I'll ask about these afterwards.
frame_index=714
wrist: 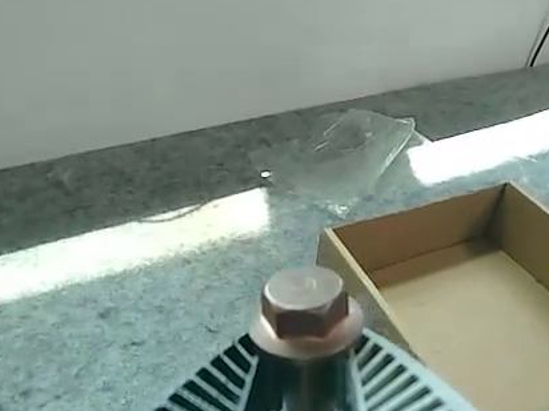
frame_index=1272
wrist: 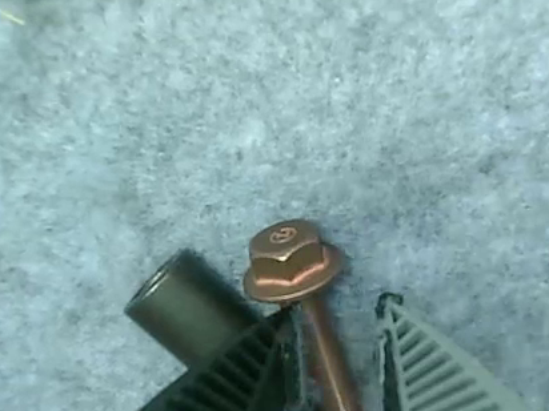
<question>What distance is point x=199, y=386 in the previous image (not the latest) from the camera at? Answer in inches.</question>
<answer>It's 4.2 inches away.</answer>
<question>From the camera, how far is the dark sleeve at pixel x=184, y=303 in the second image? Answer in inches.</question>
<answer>About 4.8 inches from the camera.</answer>
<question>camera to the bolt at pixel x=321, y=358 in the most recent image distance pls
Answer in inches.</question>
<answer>I'd estimate 4.8 inches.</answer>
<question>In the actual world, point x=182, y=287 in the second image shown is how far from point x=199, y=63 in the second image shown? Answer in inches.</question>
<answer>I get 1.7 inches.</answer>
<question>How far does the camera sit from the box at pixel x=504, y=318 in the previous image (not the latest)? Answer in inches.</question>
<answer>It's 14.4 inches away.</answer>
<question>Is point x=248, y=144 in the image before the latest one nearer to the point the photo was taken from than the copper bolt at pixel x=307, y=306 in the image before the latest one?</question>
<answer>No</answer>
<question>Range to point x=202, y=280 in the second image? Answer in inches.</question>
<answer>Looks like 4.9 inches.</answer>
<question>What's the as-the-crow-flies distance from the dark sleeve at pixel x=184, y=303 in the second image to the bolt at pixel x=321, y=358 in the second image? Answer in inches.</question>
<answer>Estimated: 1.2 inches.</answer>
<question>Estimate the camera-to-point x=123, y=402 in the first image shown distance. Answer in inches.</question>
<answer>Its depth is about 12.3 inches.</answer>
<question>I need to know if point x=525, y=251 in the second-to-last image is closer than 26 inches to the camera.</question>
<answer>Yes</answer>
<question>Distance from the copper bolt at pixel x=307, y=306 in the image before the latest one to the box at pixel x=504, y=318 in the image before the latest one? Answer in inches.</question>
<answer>The distance is about 11.7 inches.</answer>
